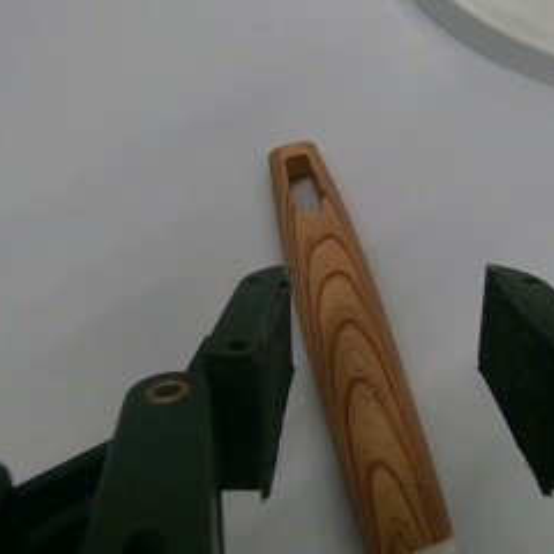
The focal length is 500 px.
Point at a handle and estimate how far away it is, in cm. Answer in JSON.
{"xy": [354, 347], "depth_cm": 12.8}
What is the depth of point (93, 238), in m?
0.158
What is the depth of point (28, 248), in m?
0.157
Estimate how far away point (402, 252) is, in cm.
15.7
